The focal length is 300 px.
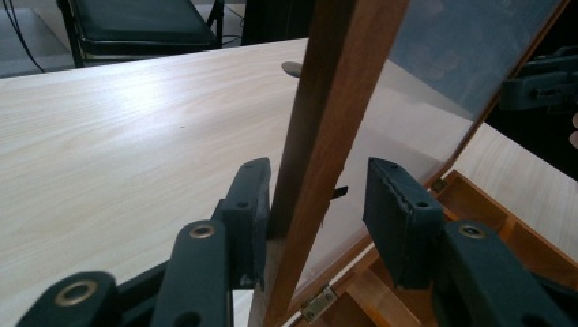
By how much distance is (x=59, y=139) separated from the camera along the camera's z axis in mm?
256

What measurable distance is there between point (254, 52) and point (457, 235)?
0.455 m

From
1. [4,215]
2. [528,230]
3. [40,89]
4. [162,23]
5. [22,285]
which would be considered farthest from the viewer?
[162,23]

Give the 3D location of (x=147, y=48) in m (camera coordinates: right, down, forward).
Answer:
(-0.424, -0.346, 0.882)

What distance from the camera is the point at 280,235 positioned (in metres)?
0.085

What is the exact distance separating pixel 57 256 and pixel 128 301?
180 mm

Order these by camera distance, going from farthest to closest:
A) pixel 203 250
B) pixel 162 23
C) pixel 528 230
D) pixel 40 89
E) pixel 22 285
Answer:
1. pixel 162 23
2. pixel 40 89
3. pixel 528 230
4. pixel 22 285
5. pixel 203 250

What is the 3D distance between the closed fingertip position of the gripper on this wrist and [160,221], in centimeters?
16.6

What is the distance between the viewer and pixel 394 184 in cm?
8.2

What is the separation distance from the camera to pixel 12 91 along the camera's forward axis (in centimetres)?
27.8

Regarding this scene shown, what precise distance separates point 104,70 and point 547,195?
606mm

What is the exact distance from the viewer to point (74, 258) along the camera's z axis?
19.6 cm

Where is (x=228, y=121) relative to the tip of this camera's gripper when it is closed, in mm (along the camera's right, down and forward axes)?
(-78, -55, 222)

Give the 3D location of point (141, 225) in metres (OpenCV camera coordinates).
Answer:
(-0.113, 0.047, 0.224)

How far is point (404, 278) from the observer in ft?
0.257

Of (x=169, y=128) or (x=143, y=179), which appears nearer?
(x=143, y=179)

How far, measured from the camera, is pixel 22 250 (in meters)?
0.191

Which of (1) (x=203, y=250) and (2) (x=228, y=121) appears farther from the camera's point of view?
(2) (x=228, y=121)

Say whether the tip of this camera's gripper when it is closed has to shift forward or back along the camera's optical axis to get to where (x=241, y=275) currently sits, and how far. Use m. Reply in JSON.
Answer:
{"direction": "back", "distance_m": 0.035}

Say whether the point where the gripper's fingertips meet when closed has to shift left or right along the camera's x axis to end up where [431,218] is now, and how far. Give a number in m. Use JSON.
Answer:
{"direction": "right", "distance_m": 0.025}

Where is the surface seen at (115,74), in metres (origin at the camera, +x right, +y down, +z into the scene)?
(-0.200, -0.103, 0.338)

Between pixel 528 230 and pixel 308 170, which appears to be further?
pixel 528 230

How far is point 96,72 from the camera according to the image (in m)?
0.330

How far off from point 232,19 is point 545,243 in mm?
1876

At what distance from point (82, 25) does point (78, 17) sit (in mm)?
41

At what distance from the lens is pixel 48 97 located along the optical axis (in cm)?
28.6

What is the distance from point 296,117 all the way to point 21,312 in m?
0.210
